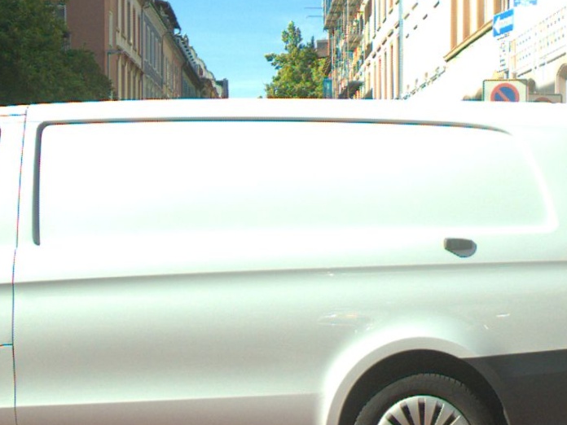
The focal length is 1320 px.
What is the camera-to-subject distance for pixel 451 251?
231 inches

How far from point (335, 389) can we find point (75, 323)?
1225 millimetres

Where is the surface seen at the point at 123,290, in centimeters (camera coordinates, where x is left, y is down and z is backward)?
(73, 34, -607)

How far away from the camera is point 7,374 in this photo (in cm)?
614

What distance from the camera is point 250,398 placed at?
19.8 feet

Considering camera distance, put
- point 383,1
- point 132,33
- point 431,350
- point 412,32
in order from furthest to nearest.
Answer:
1. point 132,33
2. point 383,1
3. point 412,32
4. point 431,350

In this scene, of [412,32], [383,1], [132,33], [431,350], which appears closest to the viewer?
[431,350]

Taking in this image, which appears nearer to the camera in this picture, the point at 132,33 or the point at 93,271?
the point at 93,271

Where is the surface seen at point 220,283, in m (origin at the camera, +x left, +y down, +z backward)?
(0.29, 0.31, -6.01)

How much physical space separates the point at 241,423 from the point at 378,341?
732mm

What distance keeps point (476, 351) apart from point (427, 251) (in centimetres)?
48

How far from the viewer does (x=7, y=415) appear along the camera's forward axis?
20.2ft

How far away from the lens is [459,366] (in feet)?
19.9

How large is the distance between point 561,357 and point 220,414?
1.56m

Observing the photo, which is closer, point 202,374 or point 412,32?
point 202,374

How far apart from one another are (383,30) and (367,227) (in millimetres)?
48832

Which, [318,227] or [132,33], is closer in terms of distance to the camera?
[318,227]

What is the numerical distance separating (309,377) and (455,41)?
95.0 feet

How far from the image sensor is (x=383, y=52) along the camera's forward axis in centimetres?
5417

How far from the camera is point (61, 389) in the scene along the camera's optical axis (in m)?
6.17

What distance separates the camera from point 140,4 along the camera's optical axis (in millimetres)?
70704

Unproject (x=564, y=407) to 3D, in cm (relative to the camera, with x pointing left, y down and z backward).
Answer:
(-131, 86, -607)

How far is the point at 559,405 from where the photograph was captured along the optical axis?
232 inches
